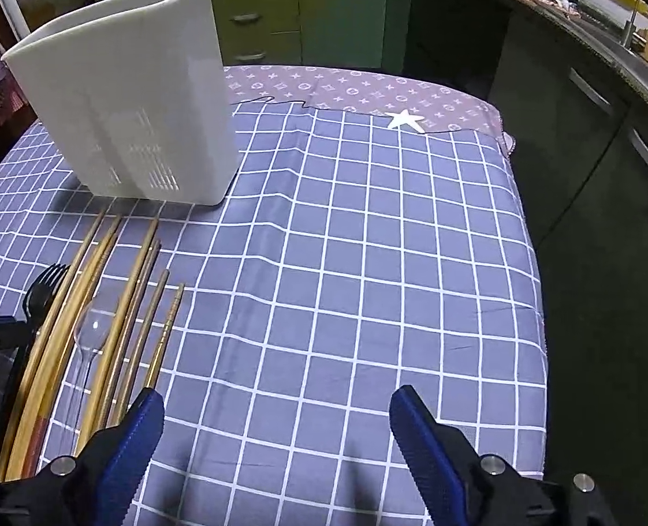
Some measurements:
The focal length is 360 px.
> i need the depth for the spot at pixel (x=448, y=444)
Report lengths in centimeters. Round it. Answer in a sentence.
The camera sees the spot at pixel (x=448, y=444) at a depth of 8 cm.
> What's the z-distance of the spot at pixel (x=571, y=369) from the camera? Report lengths in centimeters. Round it. Answer in a sentence.
Measured from the camera, the spot at pixel (x=571, y=369) is 61 cm away.
> What depth would a depth sensor at the camera report for the spot at pixel (x=345, y=375)? Report lengths in centimeters. Round it. Answer in a sentence.
The depth at the spot at pixel (x=345, y=375) is 19 cm.
> From the camera's point of view, which is nearer: the spot at pixel (x=118, y=198) or the spot at pixel (x=439, y=36)? Answer in a sentence.
The nearer to the camera, of the spot at pixel (x=118, y=198) and the spot at pixel (x=439, y=36), is the spot at pixel (x=118, y=198).
> What's the distance to the spot at pixel (x=19, y=354) from the camera position? Report lengths in centimeters. Round it. Answer in a sentence.
The spot at pixel (x=19, y=354) lies at roughly 18 cm from the camera.
> Is the spot at pixel (x=289, y=265) in excess of 10 cm from the lens? Return a boolean.
True
> In three-dimensional space, how far apart are the spot at pixel (x=118, y=198) and the spot at pixel (x=19, y=354)? Report lengths in centimeters. Round it. Answer in a sentence.
The spot at pixel (x=19, y=354) lies at a distance from the spot at pixel (x=118, y=198) of about 15 cm.
